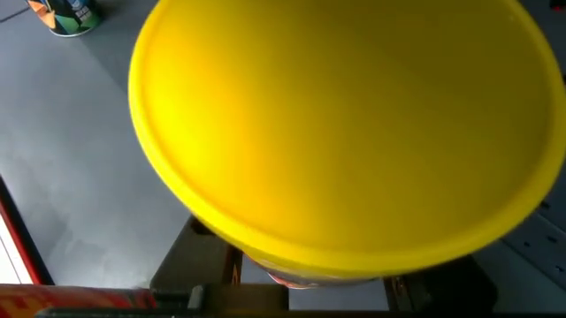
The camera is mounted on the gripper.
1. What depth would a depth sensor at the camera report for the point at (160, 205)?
263 mm
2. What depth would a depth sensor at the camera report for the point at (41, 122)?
307 mm
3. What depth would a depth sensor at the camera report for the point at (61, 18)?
333 mm
